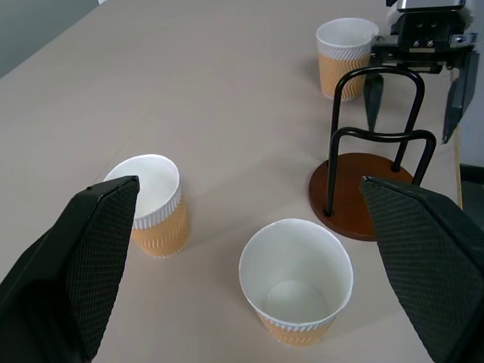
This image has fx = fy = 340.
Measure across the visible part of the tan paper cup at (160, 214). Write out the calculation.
Real size ~ 10.4 cm
Opposite edges: (133, 157), (177, 251)
Apparent size = sqrt((177 - 133)**2 + (251 - 157)**2) = 104 px
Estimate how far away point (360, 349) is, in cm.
25.5
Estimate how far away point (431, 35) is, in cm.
26.6
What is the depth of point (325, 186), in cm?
35.2
